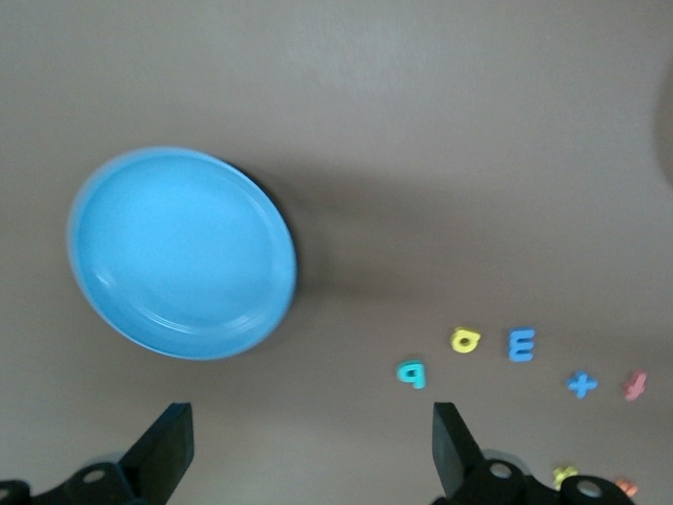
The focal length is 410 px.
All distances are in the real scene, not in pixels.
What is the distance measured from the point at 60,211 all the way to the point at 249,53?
0.23 metres

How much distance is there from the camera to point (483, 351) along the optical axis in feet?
1.38

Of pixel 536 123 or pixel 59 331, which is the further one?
pixel 59 331

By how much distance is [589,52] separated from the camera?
330 millimetres

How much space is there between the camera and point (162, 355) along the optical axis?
1.378ft

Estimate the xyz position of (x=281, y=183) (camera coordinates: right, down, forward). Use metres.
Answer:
(-0.052, -0.066, 0.364)

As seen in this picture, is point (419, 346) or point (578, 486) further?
point (419, 346)

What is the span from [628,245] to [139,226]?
45.9 cm

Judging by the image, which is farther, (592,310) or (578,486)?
(592,310)

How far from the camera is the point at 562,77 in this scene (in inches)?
13.25

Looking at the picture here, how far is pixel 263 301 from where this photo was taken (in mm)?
389

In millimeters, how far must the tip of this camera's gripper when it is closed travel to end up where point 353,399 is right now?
291

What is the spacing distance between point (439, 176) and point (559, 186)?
111 millimetres

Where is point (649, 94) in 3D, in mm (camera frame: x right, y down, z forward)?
(262, -138, 341)

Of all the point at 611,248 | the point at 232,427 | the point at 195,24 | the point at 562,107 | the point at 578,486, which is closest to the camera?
the point at 578,486

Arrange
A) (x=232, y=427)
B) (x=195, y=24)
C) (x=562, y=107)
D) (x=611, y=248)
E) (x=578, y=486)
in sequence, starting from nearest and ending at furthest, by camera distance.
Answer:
(x=578, y=486), (x=195, y=24), (x=562, y=107), (x=611, y=248), (x=232, y=427)

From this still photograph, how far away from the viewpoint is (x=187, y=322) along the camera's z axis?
15.70 inches

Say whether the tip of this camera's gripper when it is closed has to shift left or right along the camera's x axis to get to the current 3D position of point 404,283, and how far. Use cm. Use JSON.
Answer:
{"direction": "right", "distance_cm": 7.3}

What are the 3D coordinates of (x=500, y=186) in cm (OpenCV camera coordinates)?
(14.5, -6.3, 36.6)

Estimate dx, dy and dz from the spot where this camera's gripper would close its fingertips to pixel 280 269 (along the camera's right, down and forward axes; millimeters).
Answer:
(-44, -50, 211)

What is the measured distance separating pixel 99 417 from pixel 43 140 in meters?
0.29

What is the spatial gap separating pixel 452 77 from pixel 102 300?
1.209 ft

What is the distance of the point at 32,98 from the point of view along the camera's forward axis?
13.34 inches

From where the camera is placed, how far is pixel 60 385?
0.43 meters

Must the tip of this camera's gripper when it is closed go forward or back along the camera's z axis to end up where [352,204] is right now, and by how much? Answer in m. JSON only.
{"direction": "forward", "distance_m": 0.206}

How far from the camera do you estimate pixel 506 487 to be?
97 millimetres

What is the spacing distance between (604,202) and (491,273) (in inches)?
4.66
